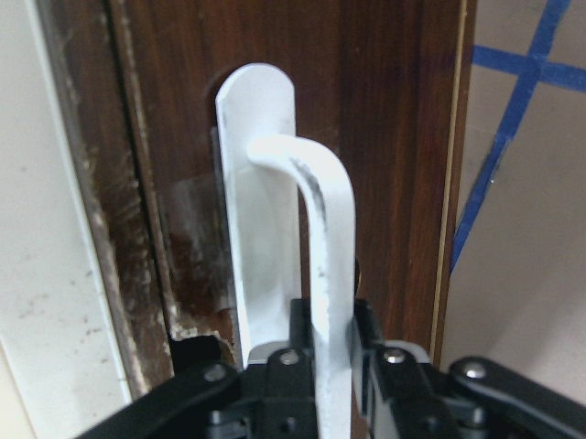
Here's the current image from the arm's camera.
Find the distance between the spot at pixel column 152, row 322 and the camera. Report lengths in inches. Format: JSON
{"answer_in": 5.1}
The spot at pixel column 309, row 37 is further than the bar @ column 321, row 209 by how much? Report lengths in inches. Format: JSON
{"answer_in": 1.2}
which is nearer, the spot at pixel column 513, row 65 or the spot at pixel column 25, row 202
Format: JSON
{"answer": "spot at pixel column 25, row 202"}
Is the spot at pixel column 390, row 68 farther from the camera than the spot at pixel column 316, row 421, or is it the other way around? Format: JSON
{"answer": "spot at pixel column 390, row 68"}
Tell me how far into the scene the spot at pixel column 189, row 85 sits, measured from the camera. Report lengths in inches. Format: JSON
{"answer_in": 4.7}
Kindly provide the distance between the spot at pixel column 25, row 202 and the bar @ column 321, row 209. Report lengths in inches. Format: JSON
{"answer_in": 2.9}
